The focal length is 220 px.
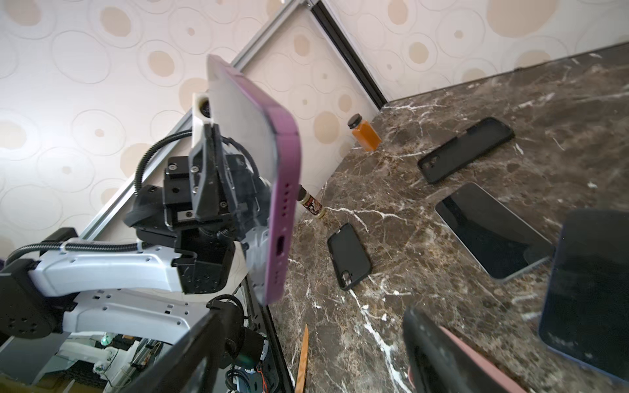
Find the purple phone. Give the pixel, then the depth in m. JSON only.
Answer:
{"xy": [282, 190], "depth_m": 0.056}

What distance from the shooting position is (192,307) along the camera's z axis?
1.325 feet

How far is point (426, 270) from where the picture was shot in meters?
0.33

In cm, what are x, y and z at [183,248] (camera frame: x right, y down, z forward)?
(-16.7, 6.4, 28.1)

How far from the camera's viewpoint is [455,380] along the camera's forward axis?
0.201ft

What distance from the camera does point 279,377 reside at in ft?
1.30

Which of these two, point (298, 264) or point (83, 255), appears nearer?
point (83, 255)

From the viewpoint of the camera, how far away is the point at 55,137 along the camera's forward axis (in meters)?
0.51

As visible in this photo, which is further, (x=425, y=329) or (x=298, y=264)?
(x=298, y=264)

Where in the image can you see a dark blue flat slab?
(588, 285)

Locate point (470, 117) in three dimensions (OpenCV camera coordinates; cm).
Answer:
(32.2, -15.0, 45.4)

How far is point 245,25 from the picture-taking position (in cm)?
62.9

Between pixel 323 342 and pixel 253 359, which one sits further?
pixel 253 359

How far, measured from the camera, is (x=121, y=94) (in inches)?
21.45

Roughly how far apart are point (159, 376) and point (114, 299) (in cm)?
40.6

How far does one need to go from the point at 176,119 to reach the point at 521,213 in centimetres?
74.9

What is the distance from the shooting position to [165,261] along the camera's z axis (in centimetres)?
28.8

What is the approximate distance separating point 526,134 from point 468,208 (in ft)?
0.49

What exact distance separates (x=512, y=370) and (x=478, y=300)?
0.220ft
